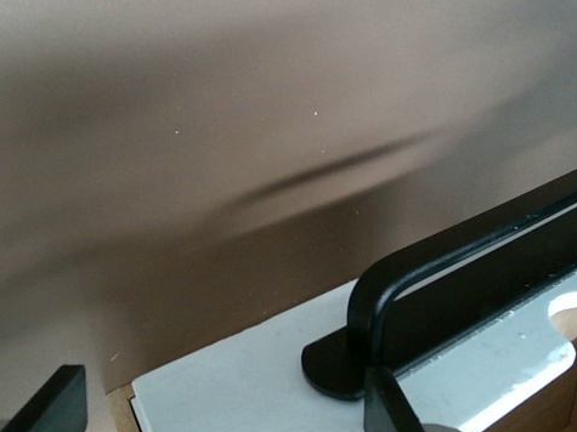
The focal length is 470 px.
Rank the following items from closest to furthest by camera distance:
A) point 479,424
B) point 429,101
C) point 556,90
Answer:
point 479,424, point 429,101, point 556,90

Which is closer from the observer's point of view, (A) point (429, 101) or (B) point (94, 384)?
(B) point (94, 384)

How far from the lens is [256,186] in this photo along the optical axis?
31.3 centimetres

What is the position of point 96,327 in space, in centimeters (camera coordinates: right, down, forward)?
(-11.9, 6.9, 28.6)

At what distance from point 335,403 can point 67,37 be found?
0.667 feet

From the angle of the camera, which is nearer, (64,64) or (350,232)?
(64,64)

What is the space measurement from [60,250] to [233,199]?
10.9cm

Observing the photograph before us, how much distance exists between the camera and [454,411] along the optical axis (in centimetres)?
16.0

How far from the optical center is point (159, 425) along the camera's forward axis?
160 millimetres

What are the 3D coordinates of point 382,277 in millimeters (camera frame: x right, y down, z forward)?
(32, 21, 169)

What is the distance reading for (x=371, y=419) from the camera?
14.2 centimetres

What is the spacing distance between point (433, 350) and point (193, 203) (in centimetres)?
17.1

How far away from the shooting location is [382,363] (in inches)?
6.63

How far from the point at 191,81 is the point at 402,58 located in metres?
0.162

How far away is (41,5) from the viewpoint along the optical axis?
208mm

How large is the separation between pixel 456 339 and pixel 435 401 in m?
0.026

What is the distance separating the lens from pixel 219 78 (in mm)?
270

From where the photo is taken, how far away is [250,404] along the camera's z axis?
6.42 inches

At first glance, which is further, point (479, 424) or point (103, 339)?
point (103, 339)

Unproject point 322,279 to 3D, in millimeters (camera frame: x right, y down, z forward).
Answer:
(26, 50, 379)

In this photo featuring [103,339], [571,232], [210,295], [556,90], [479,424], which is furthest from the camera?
[556,90]

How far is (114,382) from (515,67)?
0.405m

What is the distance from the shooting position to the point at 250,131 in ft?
0.967
